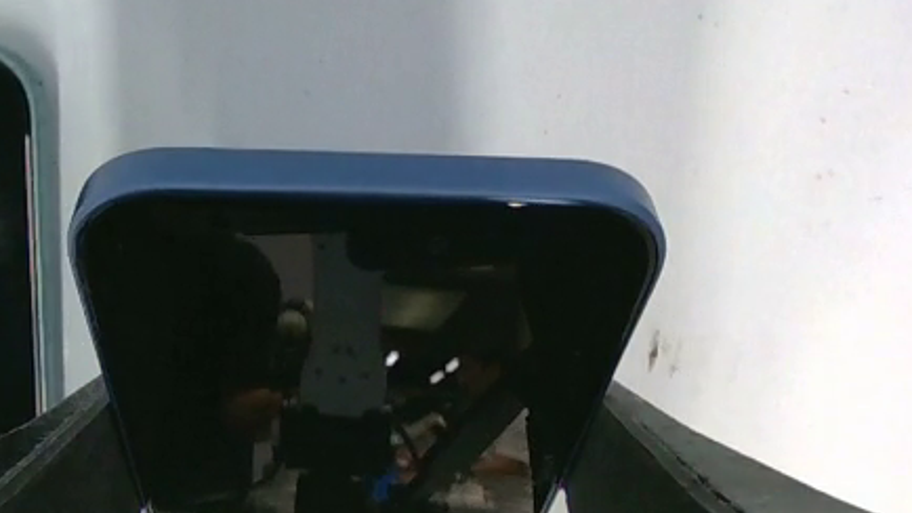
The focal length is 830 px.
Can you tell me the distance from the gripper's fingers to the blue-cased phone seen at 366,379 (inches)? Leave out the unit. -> 1.6
